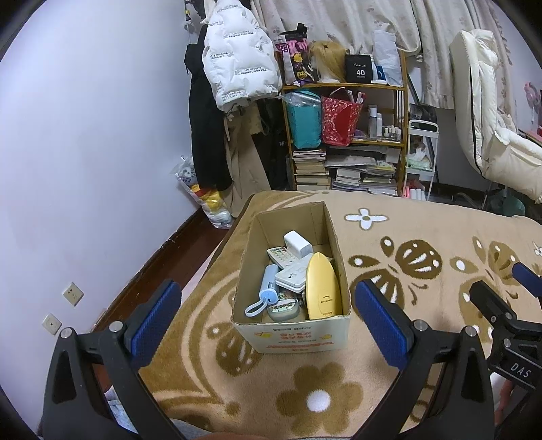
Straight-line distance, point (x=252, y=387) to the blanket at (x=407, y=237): 443 millimetres.
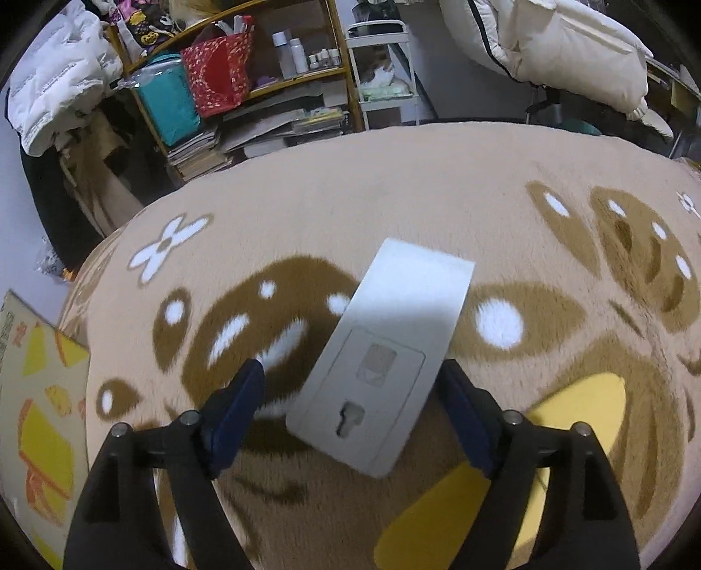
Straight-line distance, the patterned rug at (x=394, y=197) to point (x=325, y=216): 52 millimetres.
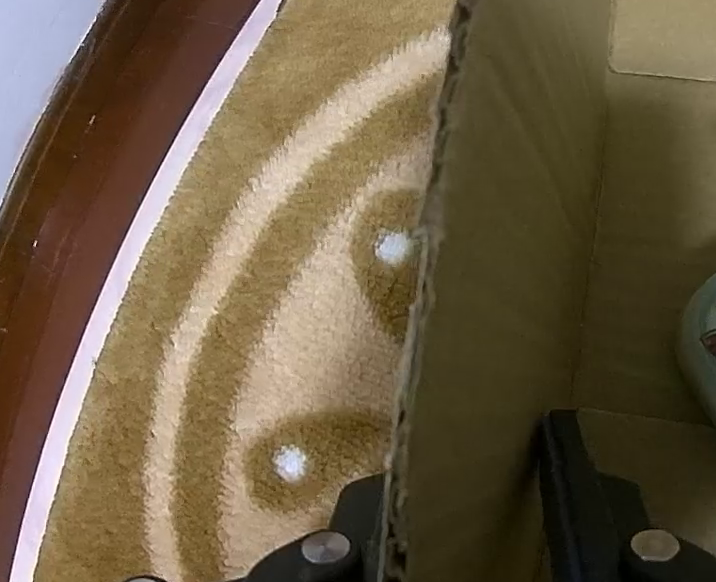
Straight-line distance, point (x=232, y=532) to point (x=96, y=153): 864 millimetres.
